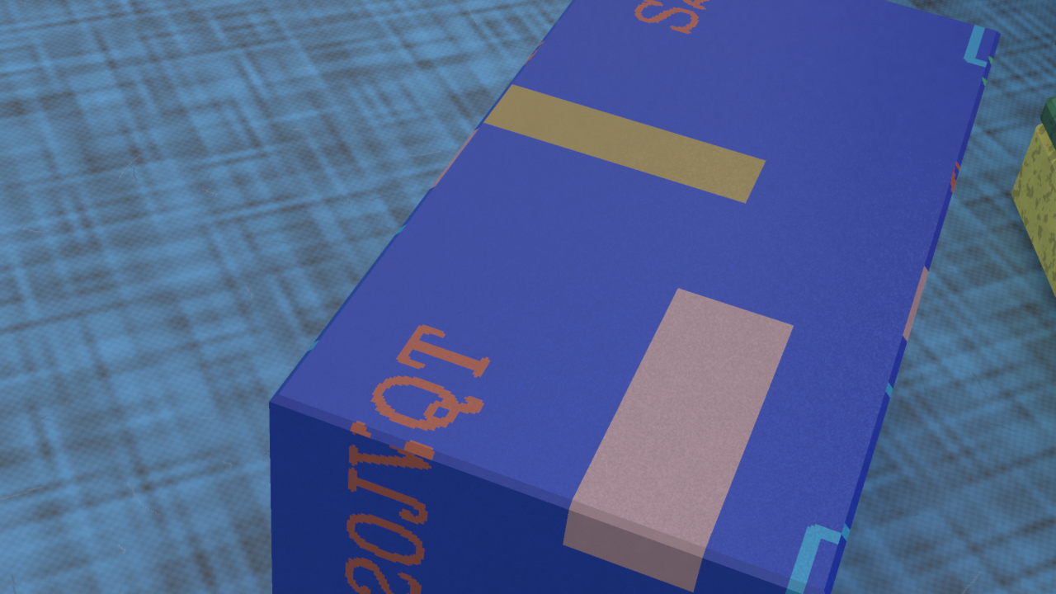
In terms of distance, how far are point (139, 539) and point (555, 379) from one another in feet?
0.331

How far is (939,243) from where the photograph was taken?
13.22 inches

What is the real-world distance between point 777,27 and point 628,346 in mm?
83

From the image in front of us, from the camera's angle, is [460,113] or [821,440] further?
[460,113]

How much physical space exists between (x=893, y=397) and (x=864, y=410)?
115 mm

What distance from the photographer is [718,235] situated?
0.687 feet

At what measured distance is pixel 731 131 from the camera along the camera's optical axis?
22.8 cm

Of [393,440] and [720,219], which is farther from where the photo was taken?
[720,219]

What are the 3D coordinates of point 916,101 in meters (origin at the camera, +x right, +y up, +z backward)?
(0.060, 0.030, -0.239)

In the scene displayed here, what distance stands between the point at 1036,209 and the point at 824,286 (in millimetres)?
150

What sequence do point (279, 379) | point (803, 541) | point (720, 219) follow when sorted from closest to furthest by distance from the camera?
point (803, 541)
point (720, 219)
point (279, 379)

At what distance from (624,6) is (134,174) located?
12.5cm

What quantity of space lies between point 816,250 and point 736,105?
34 mm

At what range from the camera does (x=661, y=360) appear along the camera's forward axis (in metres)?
0.190

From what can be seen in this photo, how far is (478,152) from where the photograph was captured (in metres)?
0.218

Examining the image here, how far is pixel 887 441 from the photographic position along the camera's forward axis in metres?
0.289

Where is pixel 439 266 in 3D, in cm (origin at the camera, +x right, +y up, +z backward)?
(-1.1, 0.4, -19.9)

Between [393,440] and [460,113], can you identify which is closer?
[393,440]

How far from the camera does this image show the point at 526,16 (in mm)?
389

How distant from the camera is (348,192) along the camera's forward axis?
1.079 feet

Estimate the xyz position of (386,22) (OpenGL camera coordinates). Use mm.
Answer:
(-35, 67, -381)

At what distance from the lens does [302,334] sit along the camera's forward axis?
29.5cm

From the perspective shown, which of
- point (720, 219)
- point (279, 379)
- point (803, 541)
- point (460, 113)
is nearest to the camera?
point (803, 541)
